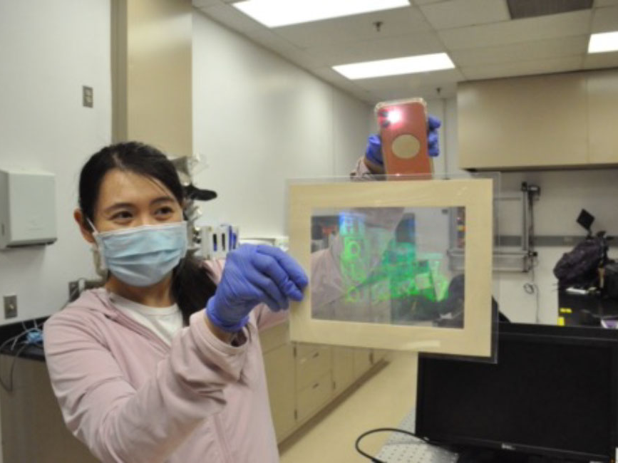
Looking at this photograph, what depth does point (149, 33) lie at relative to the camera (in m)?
2.59

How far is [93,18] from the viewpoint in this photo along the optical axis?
7.97ft

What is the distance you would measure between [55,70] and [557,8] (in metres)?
2.98

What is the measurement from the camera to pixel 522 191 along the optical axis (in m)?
5.27

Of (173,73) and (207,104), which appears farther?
(207,104)

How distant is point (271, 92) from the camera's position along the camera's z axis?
4.07m

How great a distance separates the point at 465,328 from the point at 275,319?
2.29 feet

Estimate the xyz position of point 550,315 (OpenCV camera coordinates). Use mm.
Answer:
(2614, 914, 5228)

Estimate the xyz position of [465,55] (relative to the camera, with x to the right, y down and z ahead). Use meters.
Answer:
(1.32, -1.49, 4.09)

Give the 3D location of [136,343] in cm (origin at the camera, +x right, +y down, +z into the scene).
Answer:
(-36, 23, 103)

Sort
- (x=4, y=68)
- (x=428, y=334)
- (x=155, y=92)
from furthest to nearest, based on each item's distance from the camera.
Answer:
(x=155, y=92)
(x=4, y=68)
(x=428, y=334)

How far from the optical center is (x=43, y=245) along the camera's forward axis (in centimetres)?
220

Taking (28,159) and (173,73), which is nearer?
(28,159)

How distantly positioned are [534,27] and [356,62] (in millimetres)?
1451

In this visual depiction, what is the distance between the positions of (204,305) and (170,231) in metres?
0.19

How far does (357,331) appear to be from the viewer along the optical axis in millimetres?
740

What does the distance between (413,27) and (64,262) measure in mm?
2717

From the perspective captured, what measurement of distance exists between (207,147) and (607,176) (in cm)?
416

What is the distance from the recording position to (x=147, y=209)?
1.12 meters

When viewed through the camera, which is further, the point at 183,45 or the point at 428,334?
the point at 183,45

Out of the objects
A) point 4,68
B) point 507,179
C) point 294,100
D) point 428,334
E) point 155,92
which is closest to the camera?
point 428,334

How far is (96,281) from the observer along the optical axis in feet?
7.44

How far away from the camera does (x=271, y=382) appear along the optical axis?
10.2 feet
